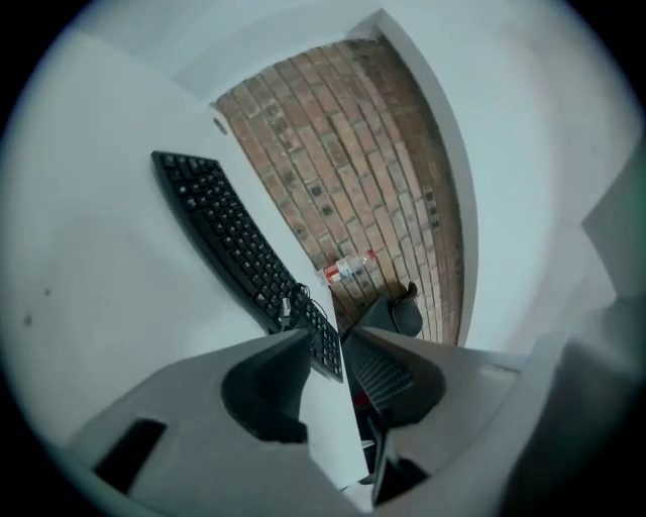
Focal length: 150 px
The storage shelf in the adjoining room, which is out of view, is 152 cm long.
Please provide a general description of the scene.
A keyboard rests on a pale surface, viewed through a wide-angle lens with the gripper's jaws in the foreground. Beyond the edge of the surface, a plastic bottle is visible against an area of brickwork, with pale surfaces to the right.
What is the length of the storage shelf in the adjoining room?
The storage shelf is 152 cm long.
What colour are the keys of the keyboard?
The keys of the keyboard are black.
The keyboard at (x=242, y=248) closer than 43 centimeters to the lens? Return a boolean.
true
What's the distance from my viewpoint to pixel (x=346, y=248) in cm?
67.9 centimeters
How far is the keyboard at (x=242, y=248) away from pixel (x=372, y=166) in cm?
58.5 centimeters
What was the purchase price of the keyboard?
The photo cannot show this.
